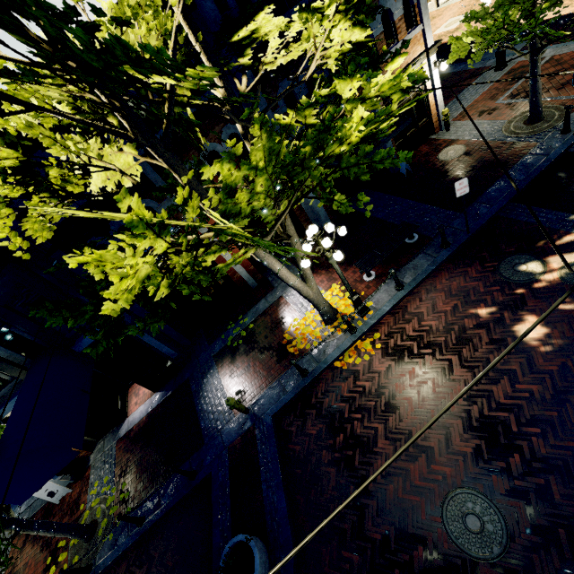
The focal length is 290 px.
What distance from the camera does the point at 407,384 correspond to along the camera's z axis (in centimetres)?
726

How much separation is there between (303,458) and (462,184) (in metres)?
8.45

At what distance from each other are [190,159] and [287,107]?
3903 millimetres

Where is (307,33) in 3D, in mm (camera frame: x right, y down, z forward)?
(453, -5683, 6438)

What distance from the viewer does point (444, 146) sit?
490 inches

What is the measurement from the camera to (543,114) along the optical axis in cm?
1052

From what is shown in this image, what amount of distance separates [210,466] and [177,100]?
9.35 m

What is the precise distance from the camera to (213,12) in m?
7.89

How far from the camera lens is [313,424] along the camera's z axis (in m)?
7.85

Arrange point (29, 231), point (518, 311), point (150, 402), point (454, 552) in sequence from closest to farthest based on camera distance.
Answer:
point (29, 231), point (454, 552), point (518, 311), point (150, 402)

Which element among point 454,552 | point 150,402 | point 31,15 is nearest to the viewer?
point 31,15

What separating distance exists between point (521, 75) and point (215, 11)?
13.5 metres

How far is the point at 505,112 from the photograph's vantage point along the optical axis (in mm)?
11773

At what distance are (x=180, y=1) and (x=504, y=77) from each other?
15928 mm

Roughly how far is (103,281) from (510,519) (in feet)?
30.6

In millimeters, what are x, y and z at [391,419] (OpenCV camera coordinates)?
(2529, 3201, 6945)

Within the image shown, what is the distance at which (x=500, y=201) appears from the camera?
29.9 feet

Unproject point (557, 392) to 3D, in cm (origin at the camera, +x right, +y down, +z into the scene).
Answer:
(540, 210, 573)

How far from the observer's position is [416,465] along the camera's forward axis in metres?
6.14

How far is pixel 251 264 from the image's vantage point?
1284 cm

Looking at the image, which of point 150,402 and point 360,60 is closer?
point 360,60

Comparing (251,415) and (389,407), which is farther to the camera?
(251,415)

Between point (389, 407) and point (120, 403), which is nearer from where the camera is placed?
point (389, 407)
